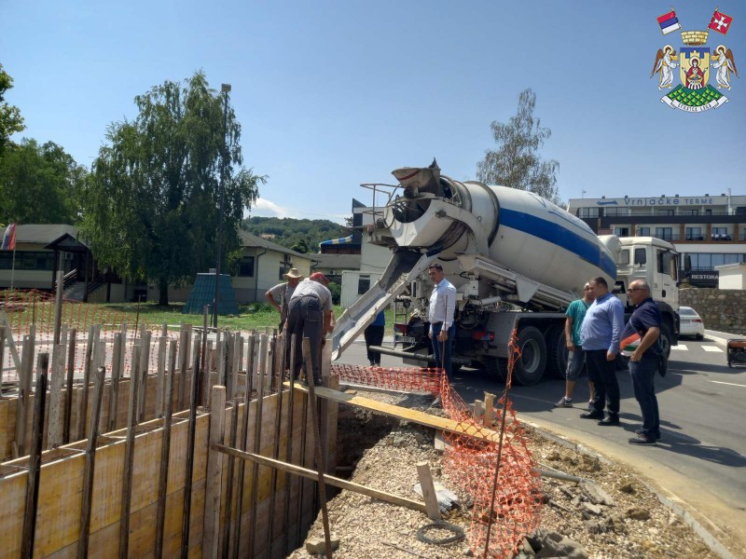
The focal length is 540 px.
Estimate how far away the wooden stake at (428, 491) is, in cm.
355.3
